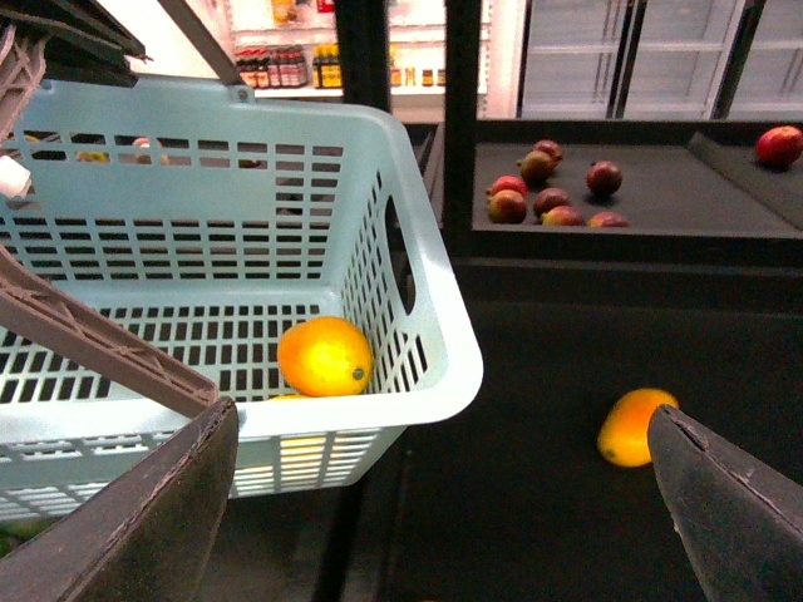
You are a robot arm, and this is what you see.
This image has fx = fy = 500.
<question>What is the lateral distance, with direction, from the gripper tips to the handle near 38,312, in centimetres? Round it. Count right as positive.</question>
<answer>-12</answer>
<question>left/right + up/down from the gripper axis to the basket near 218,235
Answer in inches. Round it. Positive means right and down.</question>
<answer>[-7, 4]</answer>
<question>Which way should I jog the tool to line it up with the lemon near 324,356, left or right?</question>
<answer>left</answer>
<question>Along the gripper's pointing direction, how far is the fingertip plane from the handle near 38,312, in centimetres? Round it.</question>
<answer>6</answer>
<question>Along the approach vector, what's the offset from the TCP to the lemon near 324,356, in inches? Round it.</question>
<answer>9</answer>
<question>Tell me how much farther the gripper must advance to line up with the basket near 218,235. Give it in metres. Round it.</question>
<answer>0.36</answer>
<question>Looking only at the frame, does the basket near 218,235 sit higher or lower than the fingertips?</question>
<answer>higher</answer>
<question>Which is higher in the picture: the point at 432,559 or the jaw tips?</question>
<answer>the jaw tips</answer>
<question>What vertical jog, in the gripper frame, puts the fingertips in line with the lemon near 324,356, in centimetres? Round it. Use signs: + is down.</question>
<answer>15</answer>
